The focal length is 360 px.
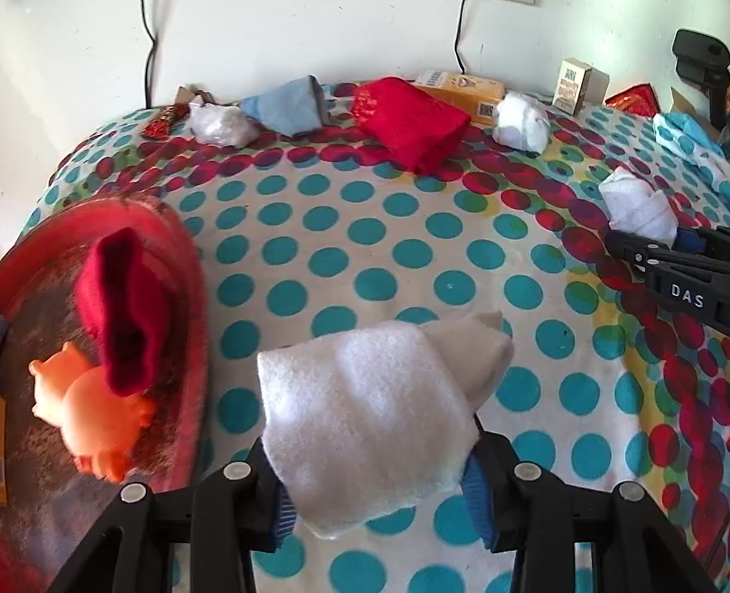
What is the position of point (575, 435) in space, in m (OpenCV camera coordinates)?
(0.103, 0.068, 0.146)

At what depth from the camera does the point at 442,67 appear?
1.131 ft

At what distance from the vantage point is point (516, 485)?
67 millimetres

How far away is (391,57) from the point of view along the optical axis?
1.106ft

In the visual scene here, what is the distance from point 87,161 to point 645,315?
531mm

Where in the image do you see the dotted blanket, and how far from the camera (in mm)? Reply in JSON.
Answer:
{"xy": [364, 229], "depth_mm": 231}

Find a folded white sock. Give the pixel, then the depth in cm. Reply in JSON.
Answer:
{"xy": [376, 417], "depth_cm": 8.2}

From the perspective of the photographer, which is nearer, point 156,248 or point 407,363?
point 407,363

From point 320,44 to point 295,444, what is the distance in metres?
0.396

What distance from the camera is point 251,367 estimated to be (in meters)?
0.180

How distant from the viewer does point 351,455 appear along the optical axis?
0.078m

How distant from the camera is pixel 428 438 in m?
0.081

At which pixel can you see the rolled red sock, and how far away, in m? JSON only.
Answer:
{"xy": [411, 129], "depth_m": 0.237}

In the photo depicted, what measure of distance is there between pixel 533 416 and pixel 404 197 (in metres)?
0.167

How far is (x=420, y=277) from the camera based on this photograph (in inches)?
8.11

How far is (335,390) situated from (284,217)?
18.1 cm

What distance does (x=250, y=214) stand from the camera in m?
0.247

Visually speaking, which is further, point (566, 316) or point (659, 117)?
point (659, 117)

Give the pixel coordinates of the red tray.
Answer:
(176, 264)

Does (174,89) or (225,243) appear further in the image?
(174,89)

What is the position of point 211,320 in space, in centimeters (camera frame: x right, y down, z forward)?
(-9.1, 1.4, 19.9)
